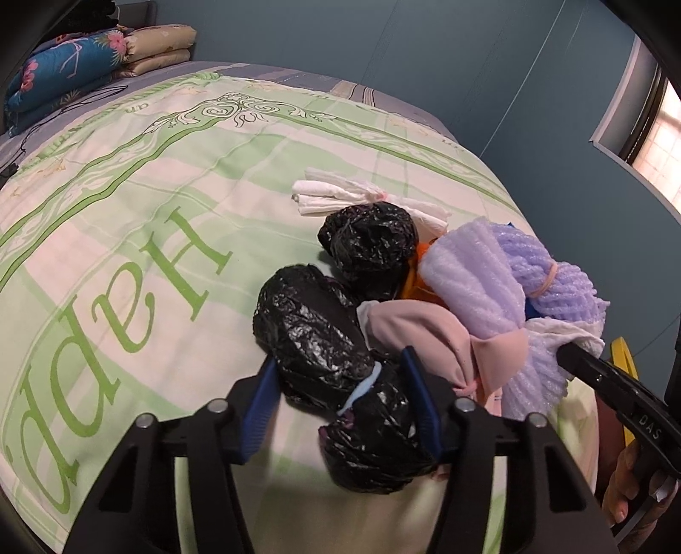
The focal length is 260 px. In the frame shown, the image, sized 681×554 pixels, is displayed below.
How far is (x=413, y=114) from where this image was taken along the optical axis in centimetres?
92.7

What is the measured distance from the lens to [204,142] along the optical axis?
261mm

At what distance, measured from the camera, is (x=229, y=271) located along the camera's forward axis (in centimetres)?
15.8

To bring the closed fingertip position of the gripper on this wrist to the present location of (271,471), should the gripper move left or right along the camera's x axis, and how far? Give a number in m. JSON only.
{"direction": "left", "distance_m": 0.030}

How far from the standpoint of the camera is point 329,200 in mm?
227

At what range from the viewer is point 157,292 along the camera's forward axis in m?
0.135

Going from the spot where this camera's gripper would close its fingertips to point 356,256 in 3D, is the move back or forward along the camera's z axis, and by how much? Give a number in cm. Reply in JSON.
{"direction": "forward", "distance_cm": 2.2}

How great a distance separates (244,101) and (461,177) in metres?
0.430

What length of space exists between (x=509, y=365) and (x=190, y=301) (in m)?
0.178

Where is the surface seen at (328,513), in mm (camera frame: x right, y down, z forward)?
(-5, 101, 86)

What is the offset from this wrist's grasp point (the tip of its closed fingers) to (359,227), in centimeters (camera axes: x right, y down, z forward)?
(1.1, -7.2, 2.2)

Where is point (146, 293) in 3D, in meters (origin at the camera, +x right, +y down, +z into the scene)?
(-0.123, 0.003, 0.132)

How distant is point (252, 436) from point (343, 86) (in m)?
1.389

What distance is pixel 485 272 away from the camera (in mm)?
125

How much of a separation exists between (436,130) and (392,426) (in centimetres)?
109.3

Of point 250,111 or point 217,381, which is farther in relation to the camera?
point 250,111

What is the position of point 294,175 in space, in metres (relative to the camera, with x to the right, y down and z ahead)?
(-0.048, -0.122, 0.257)

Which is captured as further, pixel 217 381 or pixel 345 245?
pixel 345 245

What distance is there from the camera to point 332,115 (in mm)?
429

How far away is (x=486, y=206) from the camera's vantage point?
13.53 inches

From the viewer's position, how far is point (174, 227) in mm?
168

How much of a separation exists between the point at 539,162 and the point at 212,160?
4.111ft

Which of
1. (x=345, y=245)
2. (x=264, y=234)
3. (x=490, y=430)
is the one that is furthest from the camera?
(x=264, y=234)

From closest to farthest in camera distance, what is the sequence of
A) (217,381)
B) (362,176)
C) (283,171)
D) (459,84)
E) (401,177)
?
(217,381) < (283,171) < (362,176) < (401,177) < (459,84)

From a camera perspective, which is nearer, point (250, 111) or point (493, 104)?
point (250, 111)

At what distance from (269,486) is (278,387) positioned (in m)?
0.048

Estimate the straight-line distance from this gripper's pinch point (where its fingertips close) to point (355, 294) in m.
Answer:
0.052
